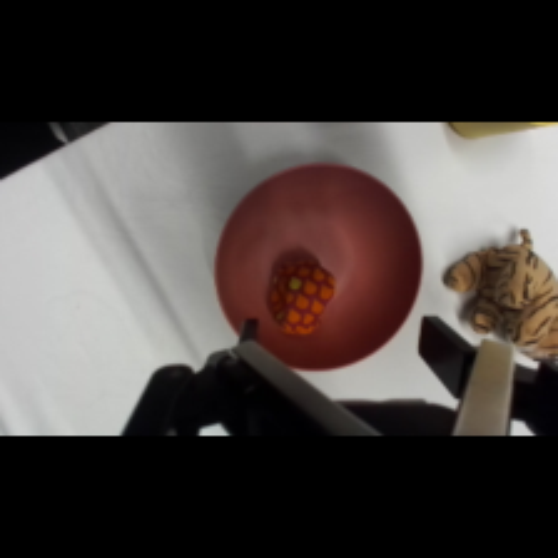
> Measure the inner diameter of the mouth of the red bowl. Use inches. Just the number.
6.4
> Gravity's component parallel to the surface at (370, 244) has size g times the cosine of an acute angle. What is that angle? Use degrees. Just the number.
39
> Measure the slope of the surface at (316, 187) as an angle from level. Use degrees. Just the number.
62
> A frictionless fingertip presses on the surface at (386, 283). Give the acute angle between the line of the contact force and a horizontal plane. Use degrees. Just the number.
31
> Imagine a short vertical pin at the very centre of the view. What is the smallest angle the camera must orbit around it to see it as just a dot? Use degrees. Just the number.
10
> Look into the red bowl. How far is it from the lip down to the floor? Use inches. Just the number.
2.2
